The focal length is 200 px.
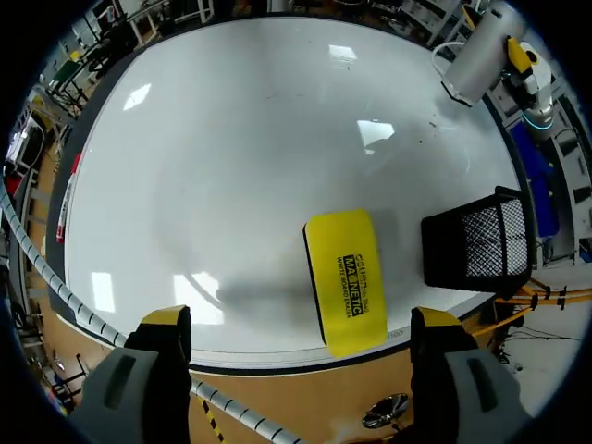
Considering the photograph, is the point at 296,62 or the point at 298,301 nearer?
the point at 298,301

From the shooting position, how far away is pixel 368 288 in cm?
13.2

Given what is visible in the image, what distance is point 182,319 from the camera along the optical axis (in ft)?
0.278

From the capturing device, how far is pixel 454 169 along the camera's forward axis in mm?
192

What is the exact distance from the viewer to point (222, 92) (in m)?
0.179

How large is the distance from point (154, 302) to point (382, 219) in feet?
0.755

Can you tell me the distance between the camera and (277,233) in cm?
15.8

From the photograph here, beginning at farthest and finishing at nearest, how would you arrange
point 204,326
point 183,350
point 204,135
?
point 204,135 → point 204,326 → point 183,350

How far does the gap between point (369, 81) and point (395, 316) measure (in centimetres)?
29.0

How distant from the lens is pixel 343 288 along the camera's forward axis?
5.14 inches

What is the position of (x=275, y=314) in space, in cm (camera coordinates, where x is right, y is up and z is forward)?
(-2.1, -7.2, 14.7)

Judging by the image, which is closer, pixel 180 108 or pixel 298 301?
pixel 298 301

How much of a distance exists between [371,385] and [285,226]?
0.647ft

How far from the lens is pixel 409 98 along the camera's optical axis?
206mm

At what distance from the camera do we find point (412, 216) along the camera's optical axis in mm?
173

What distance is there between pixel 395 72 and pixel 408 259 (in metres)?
0.294

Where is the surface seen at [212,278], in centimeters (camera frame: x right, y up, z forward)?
(-7.4, -4.4, 14.7)

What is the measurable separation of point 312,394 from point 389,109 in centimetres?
33.8

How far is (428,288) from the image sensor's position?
0.163 meters

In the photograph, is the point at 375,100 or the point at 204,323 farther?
the point at 375,100

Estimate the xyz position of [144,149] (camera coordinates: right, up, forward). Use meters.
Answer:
(-0.181, 0.089, 0.159)

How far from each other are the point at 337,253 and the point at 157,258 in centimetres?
15.8

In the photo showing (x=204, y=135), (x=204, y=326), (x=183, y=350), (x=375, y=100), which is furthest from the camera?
(x=375, y=100)
